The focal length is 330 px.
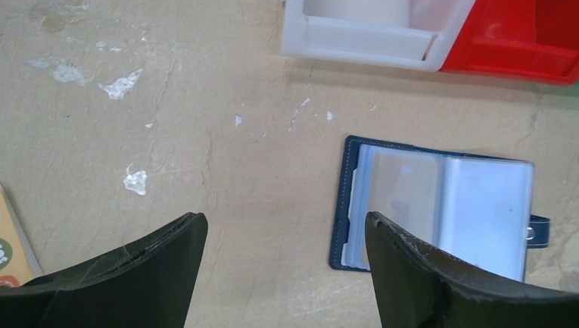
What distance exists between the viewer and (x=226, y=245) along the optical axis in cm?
24.1

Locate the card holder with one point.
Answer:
[437, 208]

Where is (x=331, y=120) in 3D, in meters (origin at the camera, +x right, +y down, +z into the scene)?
(0.034, -0.034, 0.257)

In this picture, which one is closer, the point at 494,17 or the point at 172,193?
the point at 172,193

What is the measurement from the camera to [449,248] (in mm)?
250

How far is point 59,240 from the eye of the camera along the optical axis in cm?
22.6

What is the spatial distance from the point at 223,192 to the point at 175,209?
0.117 feet

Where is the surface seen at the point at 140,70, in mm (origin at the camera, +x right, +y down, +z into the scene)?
(-109, -68, 240)

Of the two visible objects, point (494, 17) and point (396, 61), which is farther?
point (494, 17)

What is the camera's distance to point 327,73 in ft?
0.85

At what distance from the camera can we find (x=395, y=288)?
0.337 ft

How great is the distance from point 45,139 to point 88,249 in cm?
8.2

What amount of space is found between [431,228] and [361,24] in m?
0.16

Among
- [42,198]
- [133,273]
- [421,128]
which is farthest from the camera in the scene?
[421,128]

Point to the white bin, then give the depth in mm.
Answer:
[357, 40], 221 mm

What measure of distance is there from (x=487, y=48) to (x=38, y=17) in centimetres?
32.0

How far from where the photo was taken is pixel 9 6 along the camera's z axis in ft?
0.76

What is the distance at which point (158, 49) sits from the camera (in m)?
0.24

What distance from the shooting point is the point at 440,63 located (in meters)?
0.23
